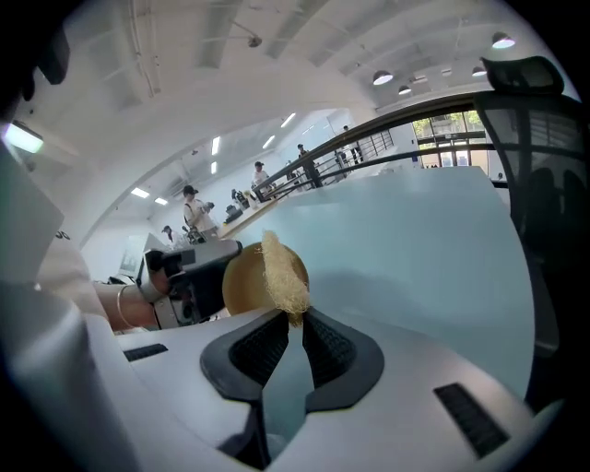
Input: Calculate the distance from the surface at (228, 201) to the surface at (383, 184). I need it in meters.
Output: 6.569
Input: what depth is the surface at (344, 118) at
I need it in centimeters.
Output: 461.0
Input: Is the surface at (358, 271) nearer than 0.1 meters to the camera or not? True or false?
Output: False.
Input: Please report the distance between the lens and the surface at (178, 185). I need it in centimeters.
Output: 481.6
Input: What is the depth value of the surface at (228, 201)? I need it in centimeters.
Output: 592.5
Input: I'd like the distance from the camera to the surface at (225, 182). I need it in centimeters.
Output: 583.1
